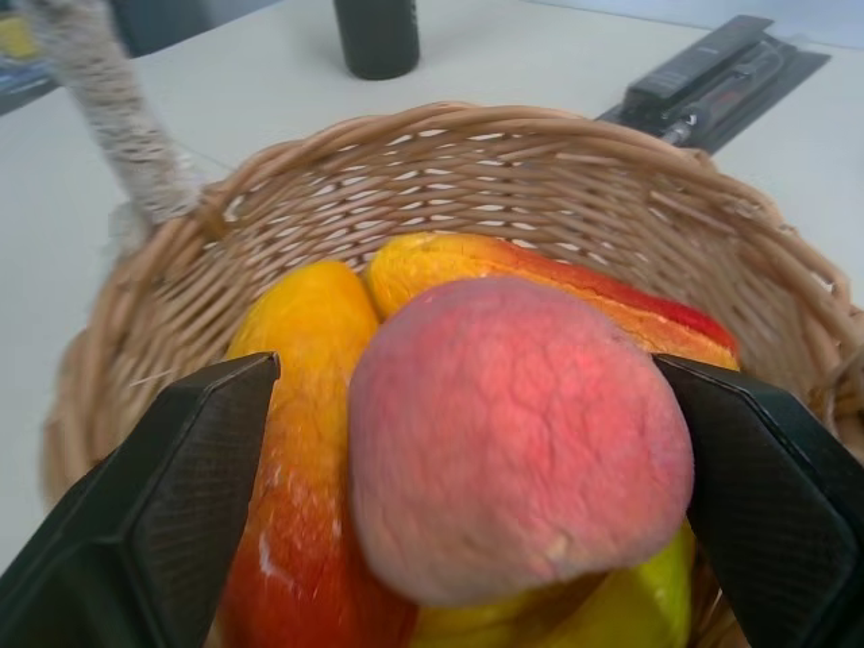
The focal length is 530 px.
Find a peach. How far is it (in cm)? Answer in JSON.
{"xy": [520, 452], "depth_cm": 7.3}
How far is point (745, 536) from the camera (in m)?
0.070
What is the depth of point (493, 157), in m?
0.205
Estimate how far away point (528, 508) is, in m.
0.070
